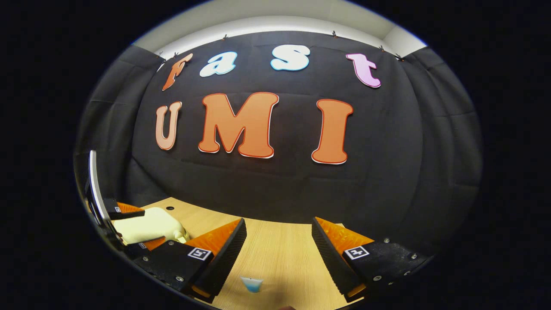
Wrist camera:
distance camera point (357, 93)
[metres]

around 0.476 m

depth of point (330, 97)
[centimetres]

around 49.4 cm

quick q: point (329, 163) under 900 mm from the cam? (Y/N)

Y

